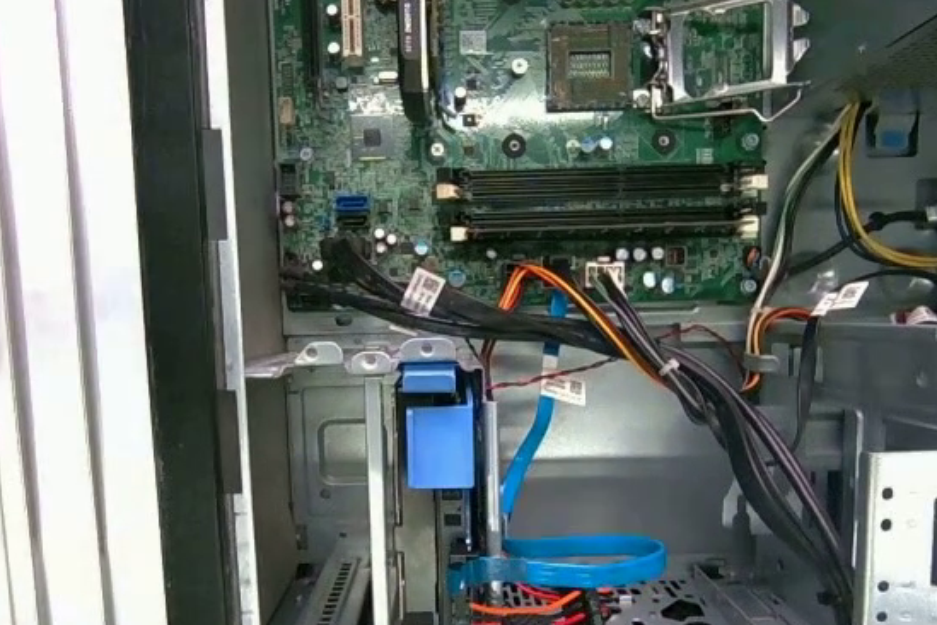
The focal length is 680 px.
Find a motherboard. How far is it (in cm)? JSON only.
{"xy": [468, 128], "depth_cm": 34.2}
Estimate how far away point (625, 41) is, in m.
0.34
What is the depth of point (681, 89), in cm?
33.0
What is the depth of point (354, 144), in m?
0.34
